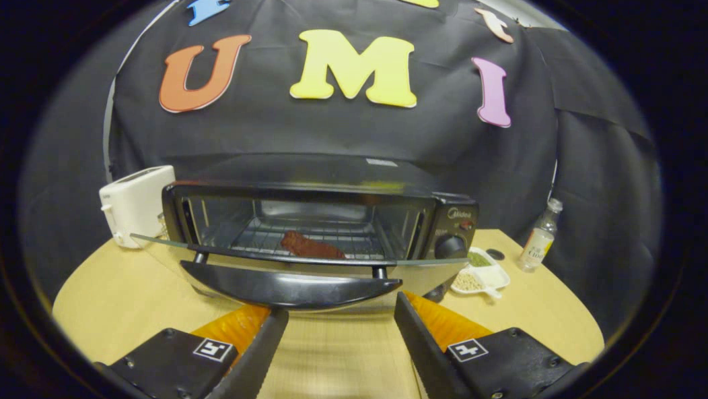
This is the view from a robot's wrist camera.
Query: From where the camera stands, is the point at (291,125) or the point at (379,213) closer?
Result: Going with the point at (379,213).
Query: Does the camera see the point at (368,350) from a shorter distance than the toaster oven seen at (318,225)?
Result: yes
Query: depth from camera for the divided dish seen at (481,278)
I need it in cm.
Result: It's about 33.1 cm away.
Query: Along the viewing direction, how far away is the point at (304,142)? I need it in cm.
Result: I'd estimate 54.7 cm.
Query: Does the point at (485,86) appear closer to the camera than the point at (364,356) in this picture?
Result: no
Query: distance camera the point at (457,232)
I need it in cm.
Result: The depth is 20.3 cm.
